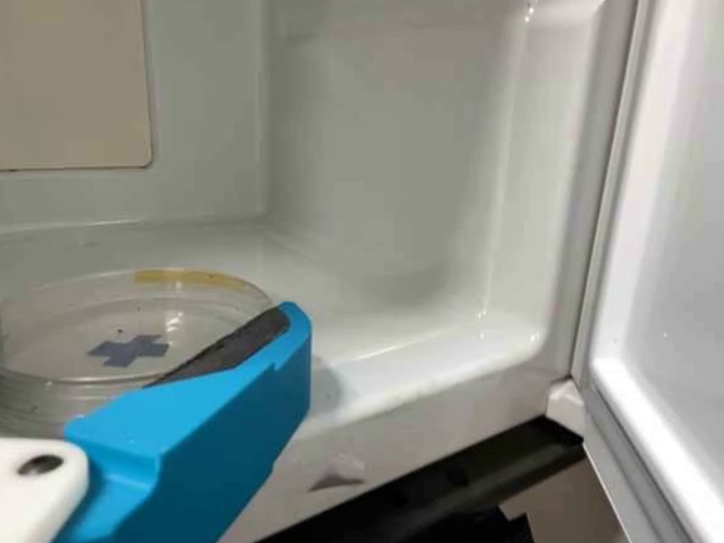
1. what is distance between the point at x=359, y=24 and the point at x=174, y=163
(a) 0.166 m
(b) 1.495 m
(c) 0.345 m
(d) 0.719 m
a
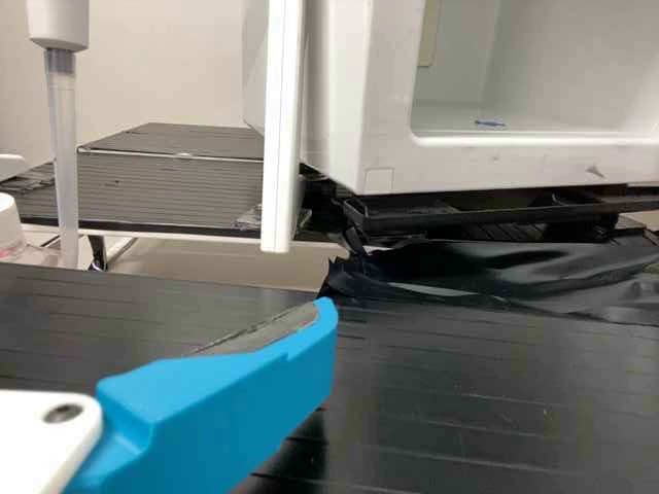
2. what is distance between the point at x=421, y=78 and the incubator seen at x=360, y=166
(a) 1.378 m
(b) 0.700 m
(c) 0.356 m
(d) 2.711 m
c
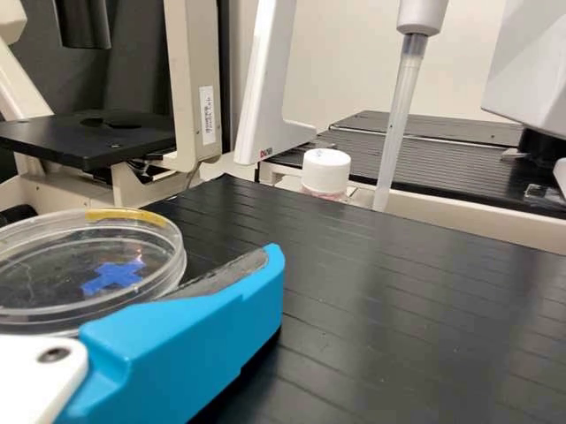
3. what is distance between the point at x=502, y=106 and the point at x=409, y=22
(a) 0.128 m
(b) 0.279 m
b
